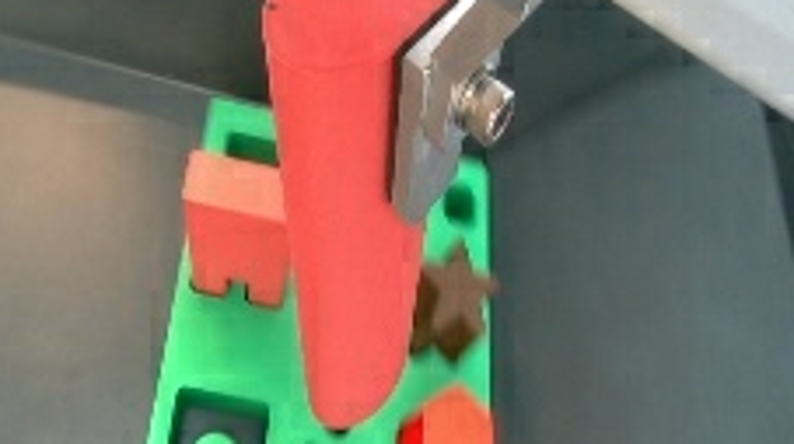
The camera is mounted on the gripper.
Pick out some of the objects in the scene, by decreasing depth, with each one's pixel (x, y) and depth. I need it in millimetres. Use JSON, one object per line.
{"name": "brown star block", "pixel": [449, 298], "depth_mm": 357}
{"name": "red notched block", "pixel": [232, 208], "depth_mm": 296}

